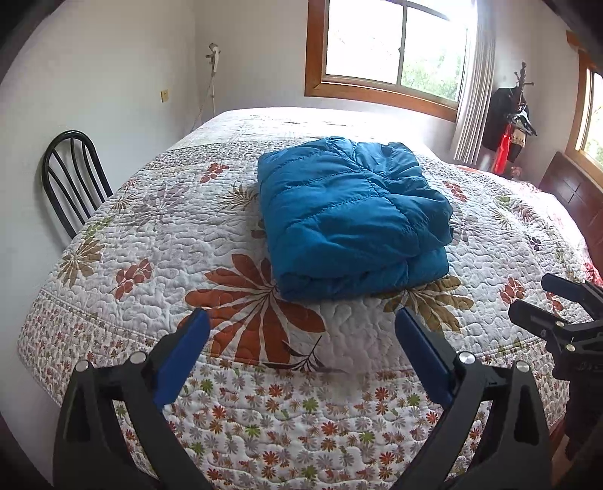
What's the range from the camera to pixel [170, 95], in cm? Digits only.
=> 125
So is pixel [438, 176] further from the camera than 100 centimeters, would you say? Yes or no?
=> No.
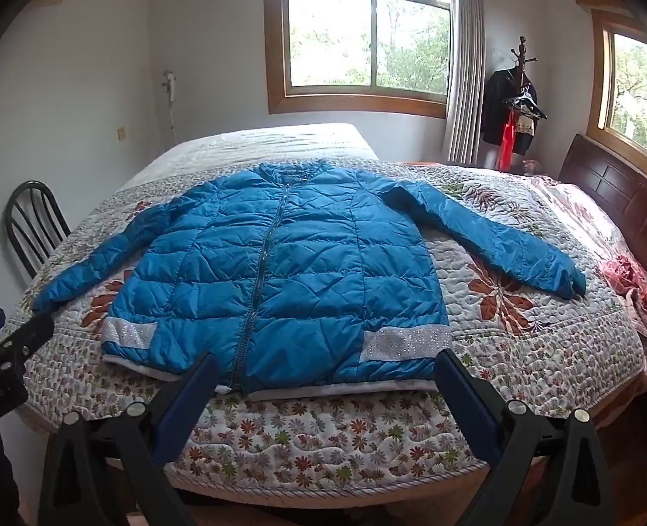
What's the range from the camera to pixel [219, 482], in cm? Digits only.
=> 16
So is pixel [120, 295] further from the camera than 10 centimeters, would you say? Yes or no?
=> Yes.
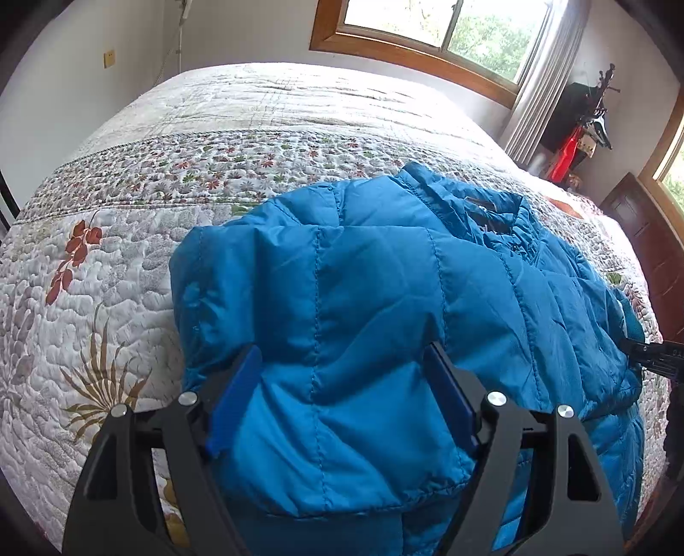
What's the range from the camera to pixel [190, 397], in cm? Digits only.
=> 7
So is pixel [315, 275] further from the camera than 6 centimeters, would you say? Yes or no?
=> Yes.
